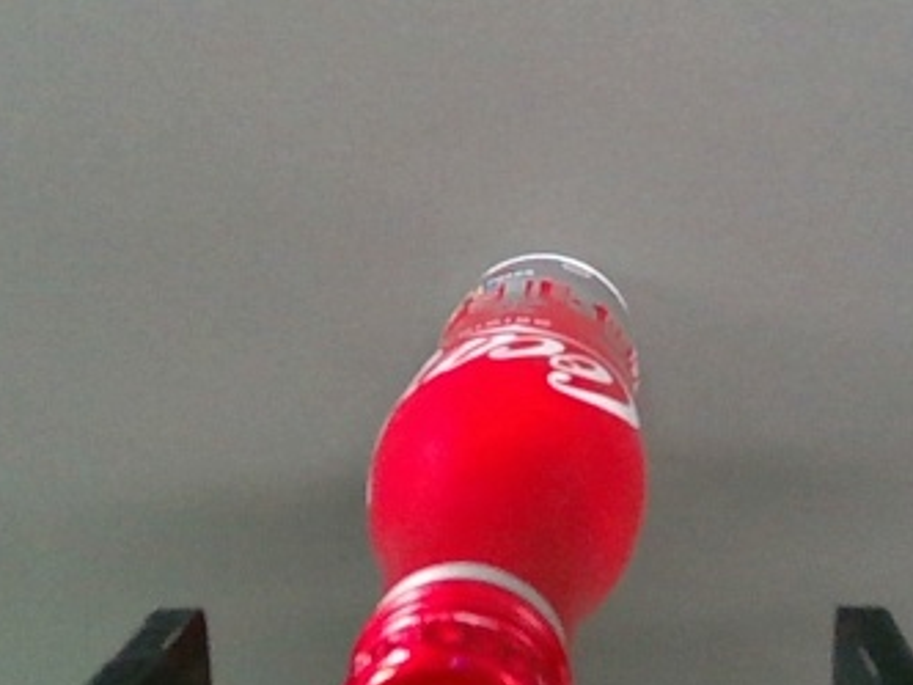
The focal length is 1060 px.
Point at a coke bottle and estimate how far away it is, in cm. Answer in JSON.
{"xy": [504, 474], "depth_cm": 15.3}
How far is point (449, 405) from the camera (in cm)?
16.9
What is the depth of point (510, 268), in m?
0.294
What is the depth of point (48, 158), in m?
0.299
